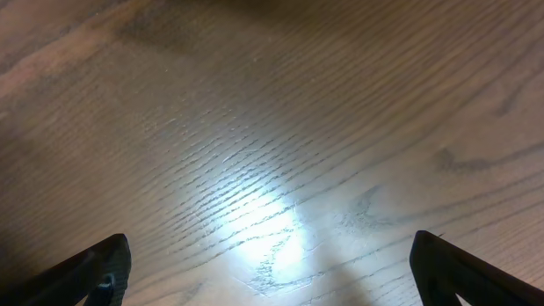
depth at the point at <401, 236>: 9 in
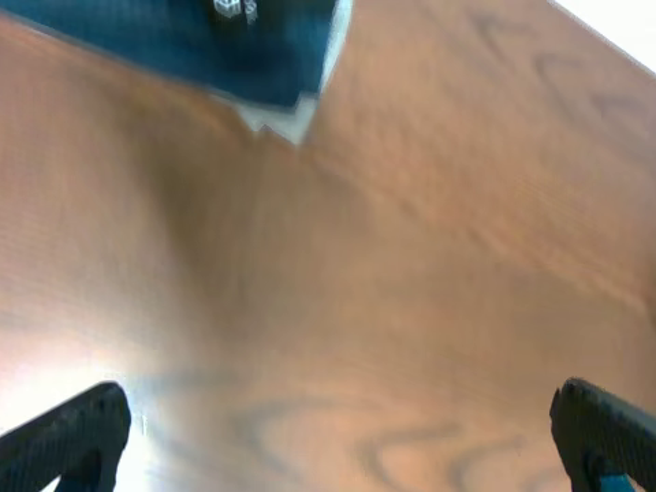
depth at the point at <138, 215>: 13 in
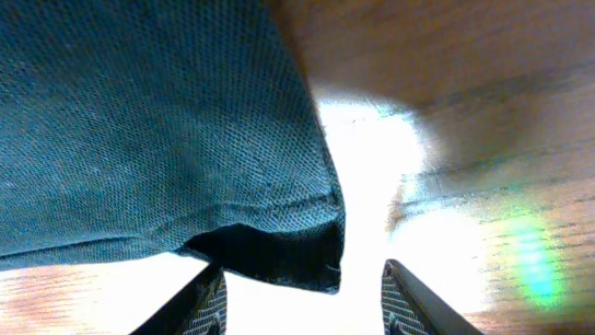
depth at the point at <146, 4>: 2 in
